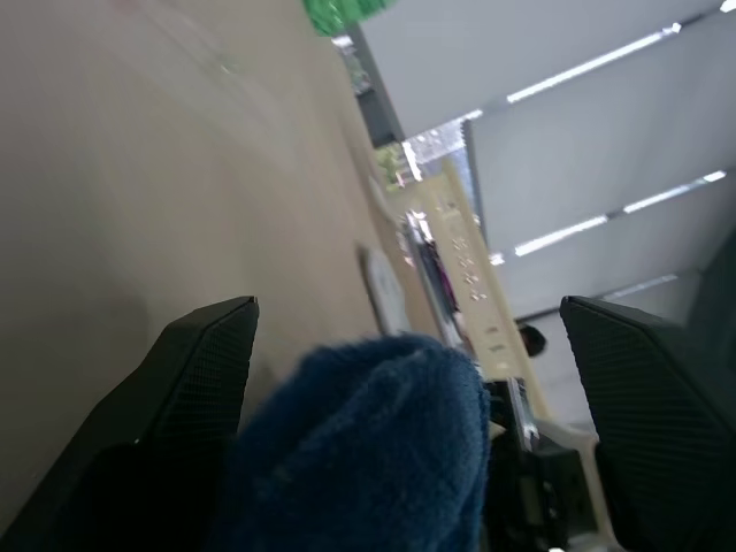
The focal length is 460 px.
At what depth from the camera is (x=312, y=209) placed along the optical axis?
269mm

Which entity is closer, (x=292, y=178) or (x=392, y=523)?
(x=392, y=523)

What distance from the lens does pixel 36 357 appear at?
0.075 metres

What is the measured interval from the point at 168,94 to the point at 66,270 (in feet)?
0.297

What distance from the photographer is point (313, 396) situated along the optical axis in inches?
3.17

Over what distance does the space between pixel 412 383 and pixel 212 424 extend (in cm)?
3.4

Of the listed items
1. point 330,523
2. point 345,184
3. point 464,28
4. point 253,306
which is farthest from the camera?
point 464,28

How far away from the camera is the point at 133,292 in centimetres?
10.3

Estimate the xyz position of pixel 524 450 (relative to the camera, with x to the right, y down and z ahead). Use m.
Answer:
(0.073, 0.081, 0.210)

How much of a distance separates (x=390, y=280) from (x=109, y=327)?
0.332m

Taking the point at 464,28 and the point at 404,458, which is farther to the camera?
the point at 464,28

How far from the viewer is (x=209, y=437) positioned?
0.243 ft

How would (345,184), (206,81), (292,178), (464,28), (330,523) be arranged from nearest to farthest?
(330,523), (206,81), (292,178), (345,184), (464,28)

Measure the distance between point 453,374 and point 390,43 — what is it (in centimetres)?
97.4

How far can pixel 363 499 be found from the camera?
68mm

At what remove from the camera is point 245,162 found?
0.641 feet

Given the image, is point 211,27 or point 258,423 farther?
point 211,27

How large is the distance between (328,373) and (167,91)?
0.406 ft

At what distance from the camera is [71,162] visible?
0.101 m

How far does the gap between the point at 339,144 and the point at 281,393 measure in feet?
1.372

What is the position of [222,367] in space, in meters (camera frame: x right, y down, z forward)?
(-0.026, 0.016, 0.082)

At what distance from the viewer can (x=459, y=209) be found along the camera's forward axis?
467 millimetres

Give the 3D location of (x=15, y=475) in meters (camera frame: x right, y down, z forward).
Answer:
(-0.053, 0.030, 0.067)
